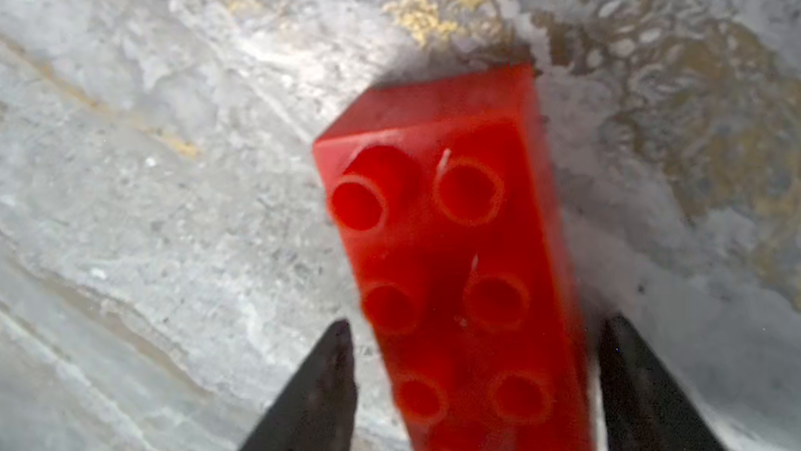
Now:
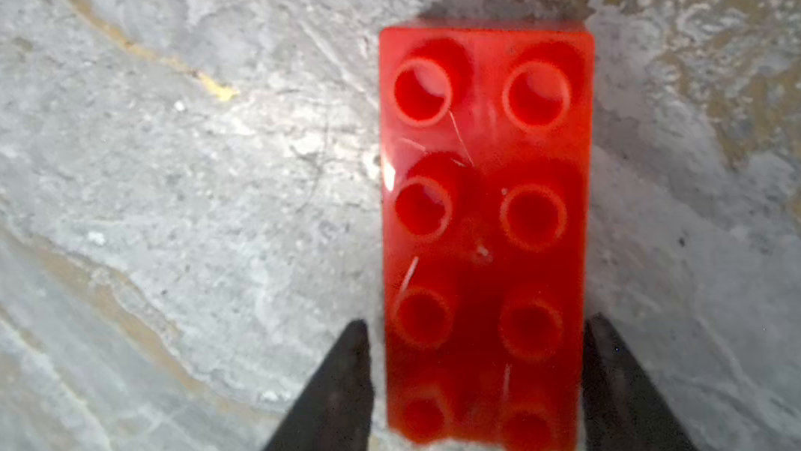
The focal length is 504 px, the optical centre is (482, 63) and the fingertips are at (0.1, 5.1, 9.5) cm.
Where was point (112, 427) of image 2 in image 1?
[142, 423]
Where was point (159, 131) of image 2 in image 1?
[136, 184]
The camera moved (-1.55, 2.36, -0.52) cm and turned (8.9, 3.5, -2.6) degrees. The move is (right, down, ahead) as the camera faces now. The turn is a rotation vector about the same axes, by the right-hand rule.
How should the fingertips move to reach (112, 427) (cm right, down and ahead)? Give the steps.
In image 1: (142, 423)
Lens distortion: small
Corrected for the turn = (142, 423) rotated by (-8.9, -3.5, 2.6) degrees = (20, 560)
Parallax in y = 560 - 427 = 133 px
Pixels from centre = 560 - 63 = 497 px
Depth = (focal length · move down - pixels from centre · move ahead) / parallax = (504 · 2.36 - 497 · (-0.52)) / 133 = (1189.44 - (-258.44)) / 133 = 1447.88 / 133 = 10.9 cm
Right of the camera ≈ -8.0 cm
Down from the camera ≈ 7.4 cm
From the fingertips = (right, down, depth) - fingertips = (-8.0, 7.4, 10.9) - (0.1, 5.1, 9.5) = (-8.1, 2.3, 1.4) cm
If I closed now, would that point be between the fingertips? no
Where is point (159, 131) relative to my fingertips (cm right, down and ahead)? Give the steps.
In image 1: (136, 184)
Lens distortion: small
Corrected for the turn = (136, 184) rotated by (-8.9, -3.5, 2.6) degrees = (62, 260)
Parallax in y = 260 - 131 = 129 px
Pixels from centre = 260 - 63 = 197 px
Depth = (focal length · move down - pixels from centre · move ahead) / parallax = (504 · 2.36 - 197 · (-0.52)) / 129 = (1189.44 - (-102.44)) / 129 = 1291.88 / 129 = 10.0 cm
Right of the camera = (x - centre x) · depth / focal length = (159 - 482) · 10.0 / 504 = -6.4 cm
Down from the camera = (y - centre y) · depth / focal length = (131 - 63) · 10.0 / 504 = 1.3 cm
From the fingertips = (right, down, depth) - fingertips = (-6.4, 1.3, 10.0) - (0.1, 5.1, 9.5) = (-6.5, -3.8, 0.5) cm
If I closed now, would that point be between the fingertips? no
